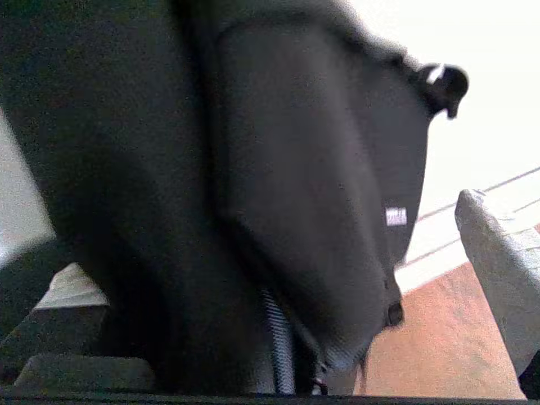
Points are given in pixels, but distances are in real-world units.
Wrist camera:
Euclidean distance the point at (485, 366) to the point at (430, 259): 28.4cm.
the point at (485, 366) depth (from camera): 54.5cm.
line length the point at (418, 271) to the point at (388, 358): 14.5cm.
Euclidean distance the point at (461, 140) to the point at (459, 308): 27.1cm.
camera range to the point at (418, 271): 39.6cm.
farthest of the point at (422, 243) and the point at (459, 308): The point at (459, 308).
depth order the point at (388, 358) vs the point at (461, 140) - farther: The point at (388, 358).
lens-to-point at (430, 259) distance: 40.4cm.
